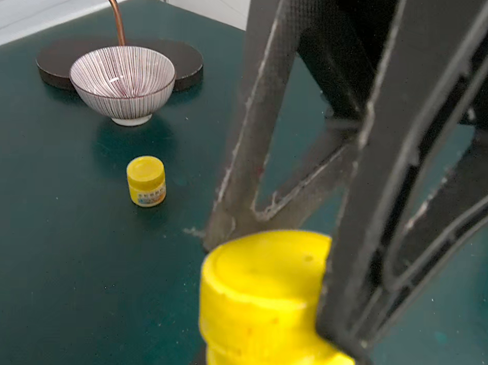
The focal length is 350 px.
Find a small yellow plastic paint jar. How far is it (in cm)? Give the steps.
Position in the image: (144, 170)
Endpoints: (143, 156), (150, 206)
Apparent span = √((150 − 143)² + (206 − 156)²) = 50 px
Actual span ≈ 4.5 cm
Distance from the camera = focal length × actual span / apparent span = 350 × 4.5 / 50 = 31.5 cm
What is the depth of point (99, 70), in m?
0.417
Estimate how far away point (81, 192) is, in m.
0.338
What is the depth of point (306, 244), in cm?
7.8
